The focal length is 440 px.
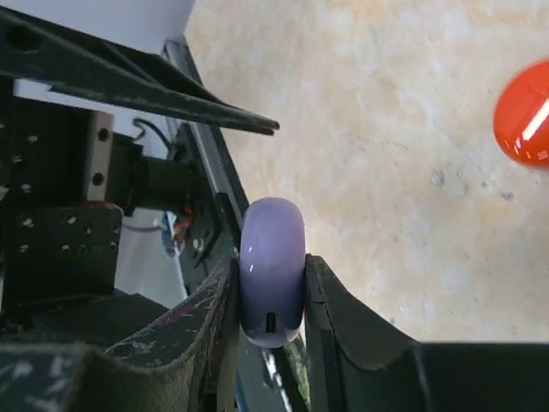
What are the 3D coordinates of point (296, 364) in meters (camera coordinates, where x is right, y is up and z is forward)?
(0.018, -0.126, 0.350)

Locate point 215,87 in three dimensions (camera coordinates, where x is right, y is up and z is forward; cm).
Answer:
(-7.2, 14.5, 54.0)

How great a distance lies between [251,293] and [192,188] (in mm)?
413

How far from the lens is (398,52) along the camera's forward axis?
28.9cm

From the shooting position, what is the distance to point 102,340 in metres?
0.155

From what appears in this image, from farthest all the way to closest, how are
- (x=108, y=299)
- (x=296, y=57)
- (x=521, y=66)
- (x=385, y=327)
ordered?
(x=296, y=57) > (x=521, y=66) > (x=108, y=299) > (x=385, y=327)

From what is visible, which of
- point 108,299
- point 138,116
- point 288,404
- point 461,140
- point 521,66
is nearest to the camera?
point 108,299

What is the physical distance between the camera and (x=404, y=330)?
0.258 metres

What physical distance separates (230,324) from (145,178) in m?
0.416

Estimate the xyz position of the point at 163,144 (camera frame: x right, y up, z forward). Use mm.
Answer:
(-165, 92, 663)

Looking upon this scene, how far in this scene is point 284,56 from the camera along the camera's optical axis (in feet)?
1.351

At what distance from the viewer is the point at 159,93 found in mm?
141

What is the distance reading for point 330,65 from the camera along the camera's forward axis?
35.1 centimetres

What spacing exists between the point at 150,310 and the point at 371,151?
0.182 m

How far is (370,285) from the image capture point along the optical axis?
28.6 centimetres

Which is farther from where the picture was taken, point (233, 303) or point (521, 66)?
point (521, 66)

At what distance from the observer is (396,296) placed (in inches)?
10.50

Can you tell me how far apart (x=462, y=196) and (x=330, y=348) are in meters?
0.183

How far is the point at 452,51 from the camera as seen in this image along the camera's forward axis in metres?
0.253

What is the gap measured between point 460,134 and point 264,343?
17.4 cm

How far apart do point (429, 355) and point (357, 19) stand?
332 mm

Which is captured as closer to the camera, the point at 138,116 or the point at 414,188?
the point at 414,188
